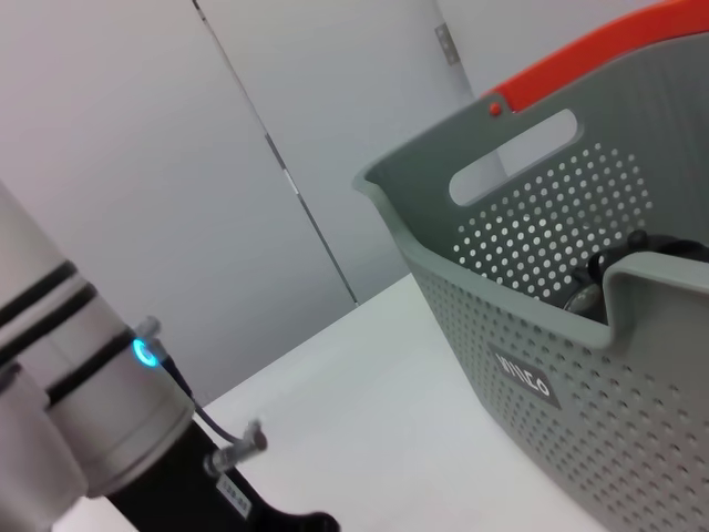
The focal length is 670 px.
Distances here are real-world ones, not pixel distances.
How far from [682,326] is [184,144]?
634 millimetres

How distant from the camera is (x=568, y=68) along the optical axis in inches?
19.09

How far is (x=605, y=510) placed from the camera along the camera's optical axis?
0.325m

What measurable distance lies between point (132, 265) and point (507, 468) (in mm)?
501

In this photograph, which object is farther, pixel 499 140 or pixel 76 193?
pixel 76 193

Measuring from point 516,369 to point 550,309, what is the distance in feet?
0.259

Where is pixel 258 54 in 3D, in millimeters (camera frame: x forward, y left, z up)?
(728, 110, 232)

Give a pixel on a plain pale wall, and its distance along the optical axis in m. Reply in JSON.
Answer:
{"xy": [166, 166], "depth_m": 0.734}

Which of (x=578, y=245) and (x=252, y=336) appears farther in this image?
(x=252, y=336)

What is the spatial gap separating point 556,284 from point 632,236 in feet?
0.223

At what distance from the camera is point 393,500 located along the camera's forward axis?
0.437m

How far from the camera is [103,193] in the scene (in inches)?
28.60

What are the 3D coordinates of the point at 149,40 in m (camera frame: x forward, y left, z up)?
(0.698, 0.218, 0.237)

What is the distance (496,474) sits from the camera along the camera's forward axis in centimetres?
41.4

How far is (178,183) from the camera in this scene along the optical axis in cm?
74.2

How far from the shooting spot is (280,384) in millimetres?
659

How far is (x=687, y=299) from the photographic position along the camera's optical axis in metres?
0.175

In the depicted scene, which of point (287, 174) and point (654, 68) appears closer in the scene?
point (654, 68)
